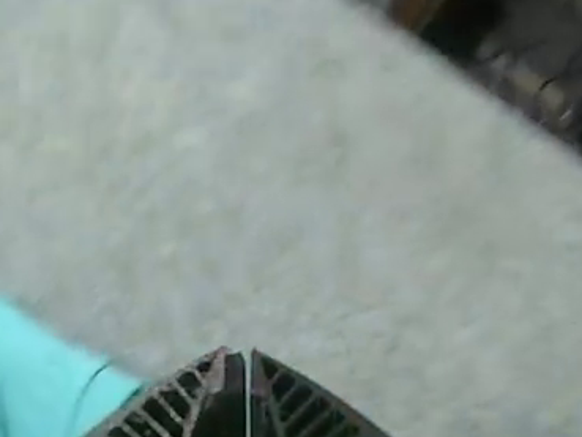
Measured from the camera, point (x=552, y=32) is 1493 mm away.
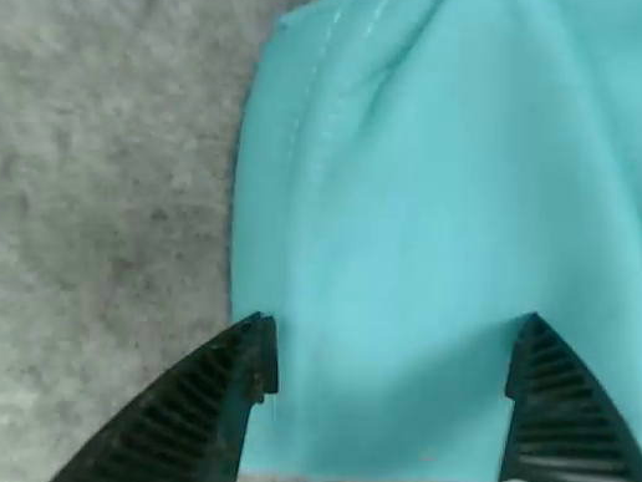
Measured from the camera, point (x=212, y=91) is 106 mm away.
